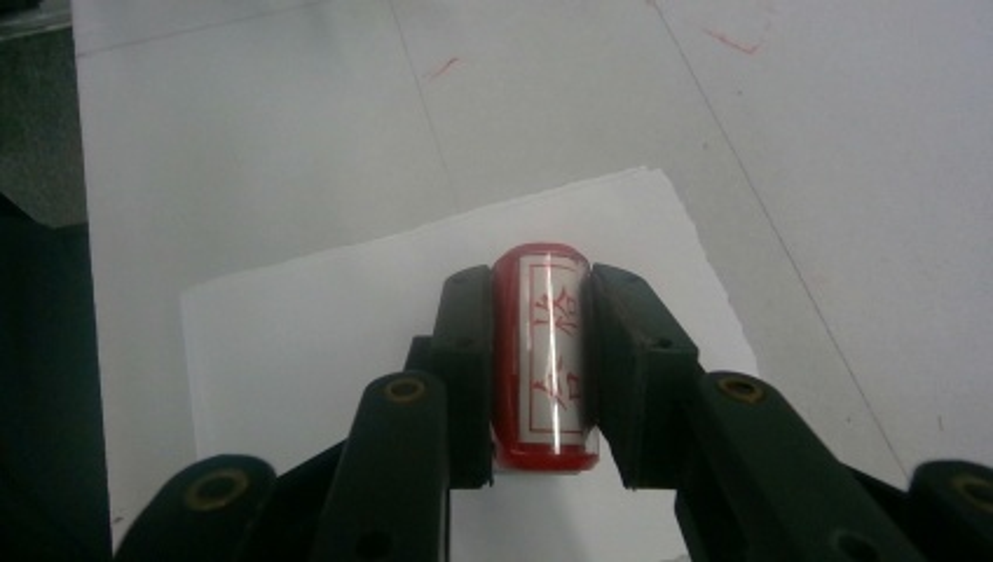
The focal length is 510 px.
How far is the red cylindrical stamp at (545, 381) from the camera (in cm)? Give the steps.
True size ≈ 4.0 cm
Edge pixels: (545, 244), (545, 469)
Apparent size = 469 - 244 = 225 px
Depth = focal length · true size / apparent size = 510 · 4.0 / 225 = 9.1 cm
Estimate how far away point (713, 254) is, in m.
0.153
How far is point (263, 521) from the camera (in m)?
0.054
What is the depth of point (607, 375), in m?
0.085
